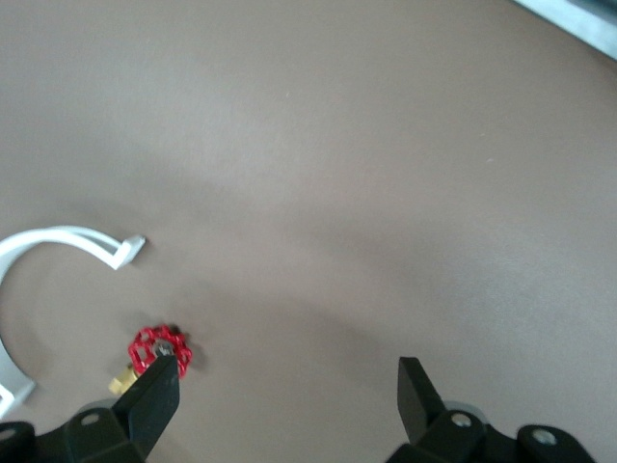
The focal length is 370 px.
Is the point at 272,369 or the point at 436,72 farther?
the point at 272,369

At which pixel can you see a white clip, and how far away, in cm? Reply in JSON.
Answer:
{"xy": [68, 241], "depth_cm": 30.5}

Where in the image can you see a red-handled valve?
[160,349]

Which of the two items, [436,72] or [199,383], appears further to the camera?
[199,383]

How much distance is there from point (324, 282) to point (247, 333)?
8.3 cm

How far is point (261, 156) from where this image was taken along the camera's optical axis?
0.316 meters

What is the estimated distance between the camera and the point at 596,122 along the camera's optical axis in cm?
30.7

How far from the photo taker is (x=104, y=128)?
1.038 ft

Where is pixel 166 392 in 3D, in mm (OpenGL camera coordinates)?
(-55, -59, -139)

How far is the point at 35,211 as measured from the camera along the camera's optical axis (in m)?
0.326

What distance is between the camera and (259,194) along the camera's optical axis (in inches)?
12.57

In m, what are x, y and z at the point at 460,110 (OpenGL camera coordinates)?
(0.123, 0.104, -0.308)

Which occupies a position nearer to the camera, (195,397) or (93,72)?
(93,72)

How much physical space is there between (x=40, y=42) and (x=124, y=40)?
0.232 feet

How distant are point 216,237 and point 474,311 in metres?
0.235

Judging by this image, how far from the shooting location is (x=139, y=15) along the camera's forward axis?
306mm

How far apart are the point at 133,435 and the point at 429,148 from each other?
28.4cm

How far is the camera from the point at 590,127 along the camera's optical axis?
0.307m

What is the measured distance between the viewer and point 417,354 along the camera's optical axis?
332mm
